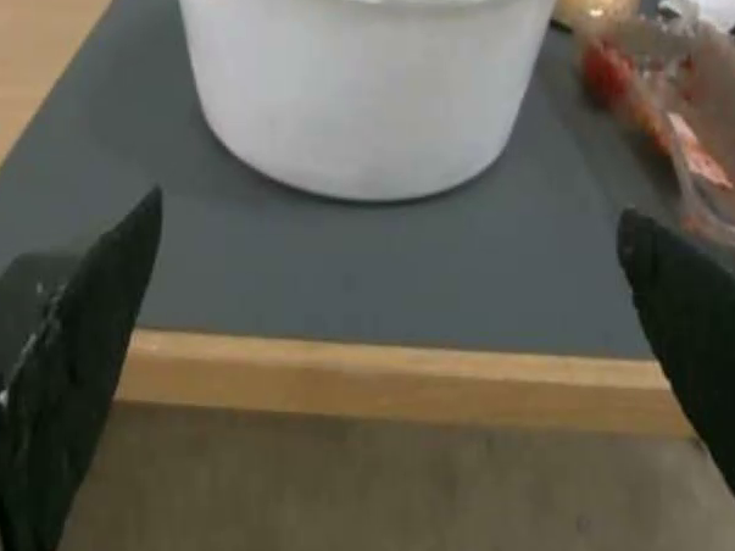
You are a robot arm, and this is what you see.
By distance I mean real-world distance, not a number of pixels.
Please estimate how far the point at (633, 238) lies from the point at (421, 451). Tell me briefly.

~1086 mm

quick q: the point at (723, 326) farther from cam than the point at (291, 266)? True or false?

false

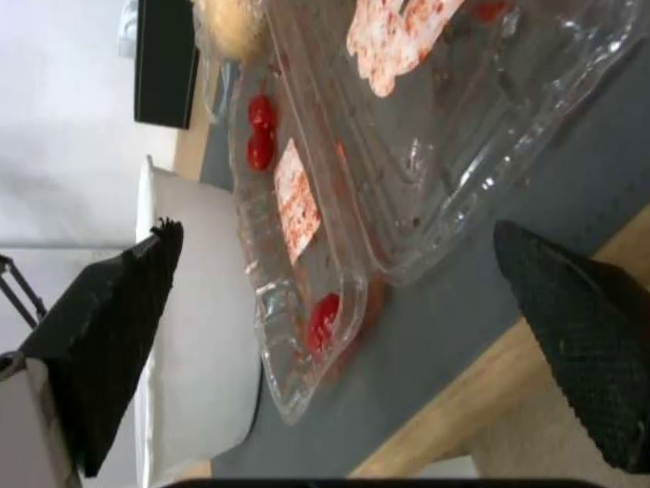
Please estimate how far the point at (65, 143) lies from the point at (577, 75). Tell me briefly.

~923 mm

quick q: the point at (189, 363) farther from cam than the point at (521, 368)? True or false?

true

